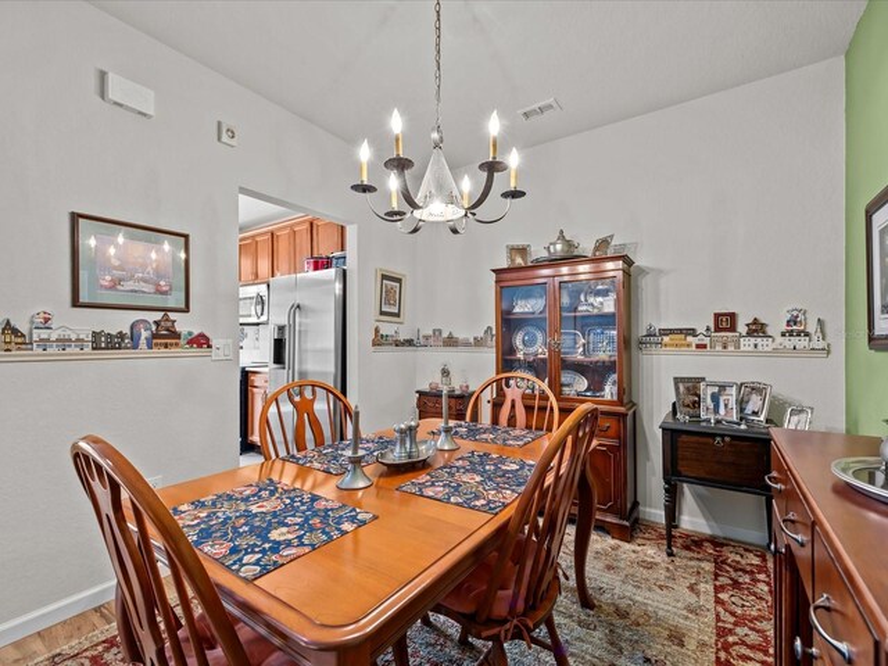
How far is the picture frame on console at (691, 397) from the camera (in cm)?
247.5
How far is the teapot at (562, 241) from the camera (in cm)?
287.3
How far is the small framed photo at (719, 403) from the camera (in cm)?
237.9
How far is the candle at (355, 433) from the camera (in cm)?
129.6
